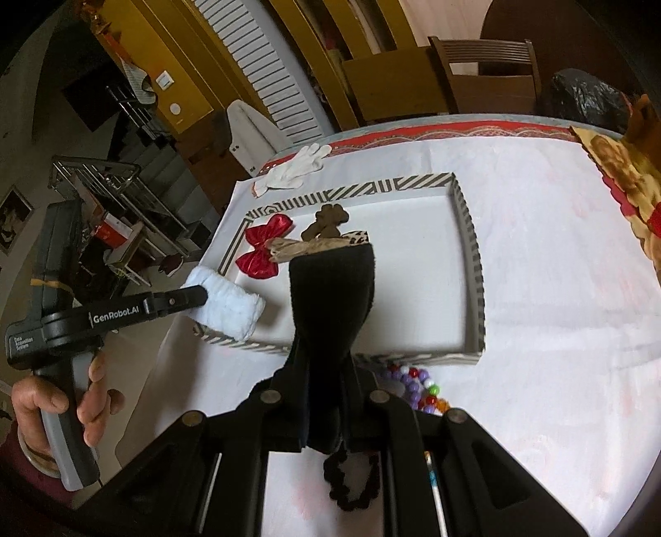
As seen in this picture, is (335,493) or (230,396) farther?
(230,396)

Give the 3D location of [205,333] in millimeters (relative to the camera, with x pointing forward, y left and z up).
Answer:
(316, 156, -69)

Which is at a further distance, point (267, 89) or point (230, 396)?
point (267, 89)

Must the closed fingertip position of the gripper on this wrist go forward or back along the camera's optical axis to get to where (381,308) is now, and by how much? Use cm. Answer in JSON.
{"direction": "forward", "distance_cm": 12.3}

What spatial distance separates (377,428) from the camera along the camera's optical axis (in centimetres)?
6.5

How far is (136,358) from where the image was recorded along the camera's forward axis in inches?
71.08

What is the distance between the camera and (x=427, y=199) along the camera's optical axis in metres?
0.303

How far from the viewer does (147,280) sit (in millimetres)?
2412

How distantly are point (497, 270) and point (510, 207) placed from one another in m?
0.106

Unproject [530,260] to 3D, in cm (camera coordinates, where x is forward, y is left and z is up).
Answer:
(20.2, -22.7, 2.4)

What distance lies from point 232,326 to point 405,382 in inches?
6.15

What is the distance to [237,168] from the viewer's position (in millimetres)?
1008

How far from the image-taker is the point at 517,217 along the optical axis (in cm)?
23.3

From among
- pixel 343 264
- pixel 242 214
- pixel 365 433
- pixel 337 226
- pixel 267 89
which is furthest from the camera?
pixel 267 89

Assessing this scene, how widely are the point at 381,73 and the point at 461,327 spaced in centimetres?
91.6

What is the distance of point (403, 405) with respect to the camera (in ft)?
0.224

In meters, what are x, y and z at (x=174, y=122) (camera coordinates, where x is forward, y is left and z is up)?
(0.927, 0.729, 0.805)

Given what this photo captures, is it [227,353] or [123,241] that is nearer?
[227,353]

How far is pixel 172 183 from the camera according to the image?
2296mm

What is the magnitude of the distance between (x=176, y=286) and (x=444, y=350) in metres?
2.287

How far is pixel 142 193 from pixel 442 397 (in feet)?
7.979

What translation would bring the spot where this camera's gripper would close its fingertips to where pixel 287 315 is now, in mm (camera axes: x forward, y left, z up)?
(170, 39, -2)

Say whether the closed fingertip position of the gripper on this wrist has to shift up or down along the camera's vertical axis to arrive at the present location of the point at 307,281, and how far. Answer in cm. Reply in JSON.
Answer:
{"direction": "up", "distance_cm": 3.7}

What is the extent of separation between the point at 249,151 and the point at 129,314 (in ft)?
3.304

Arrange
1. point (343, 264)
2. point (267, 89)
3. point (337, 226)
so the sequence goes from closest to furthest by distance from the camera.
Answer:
point (343, 264), point (337, 226), point (267, 89)

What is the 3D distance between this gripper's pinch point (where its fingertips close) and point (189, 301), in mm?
130

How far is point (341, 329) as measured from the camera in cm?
10.5
